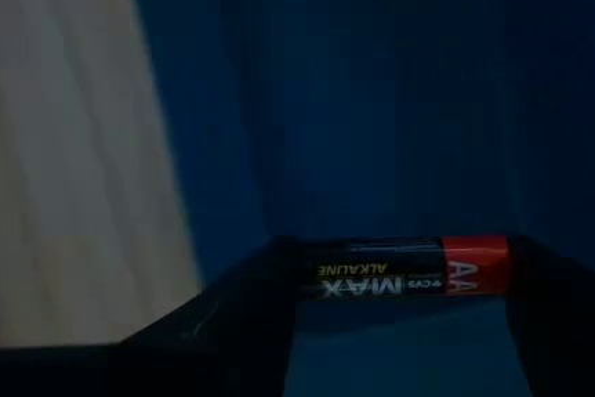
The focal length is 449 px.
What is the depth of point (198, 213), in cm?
18.4
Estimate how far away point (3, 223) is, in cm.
18.0
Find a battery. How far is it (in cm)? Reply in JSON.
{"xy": [413, 269], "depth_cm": 9.5}
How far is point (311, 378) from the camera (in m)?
0.191
